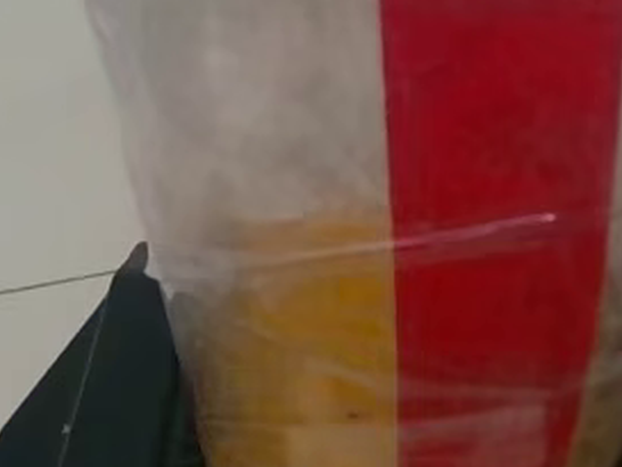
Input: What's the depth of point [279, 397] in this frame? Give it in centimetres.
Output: 6.3 centimeters.
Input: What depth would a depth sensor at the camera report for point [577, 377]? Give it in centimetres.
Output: 6.2 centimeters.
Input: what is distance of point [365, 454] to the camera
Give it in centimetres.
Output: 6.3 centimeters.
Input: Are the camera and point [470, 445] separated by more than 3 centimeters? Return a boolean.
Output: True
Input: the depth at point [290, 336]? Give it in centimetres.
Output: 6.1 centimeters.
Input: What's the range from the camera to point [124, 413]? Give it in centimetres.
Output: 6.3 centimeters.
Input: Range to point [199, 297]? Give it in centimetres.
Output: 6.5 centimeters.
